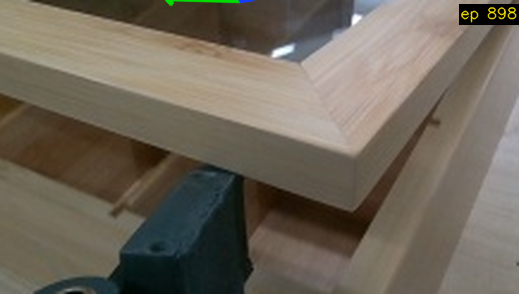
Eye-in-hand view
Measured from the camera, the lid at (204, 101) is 9 cm away.
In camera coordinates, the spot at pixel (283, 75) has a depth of 10 cm.
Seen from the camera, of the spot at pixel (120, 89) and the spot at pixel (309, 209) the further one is the spot at pixel (309, 209).
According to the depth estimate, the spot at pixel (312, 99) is 9 cm from the camera.
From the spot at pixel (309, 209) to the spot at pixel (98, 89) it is 14 cm.
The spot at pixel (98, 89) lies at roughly 10 cm from the camera.
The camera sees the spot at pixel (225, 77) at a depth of 10 cm.
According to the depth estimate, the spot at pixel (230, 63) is 11 cm from the camera.
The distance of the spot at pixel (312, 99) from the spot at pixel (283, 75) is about 1 cm.
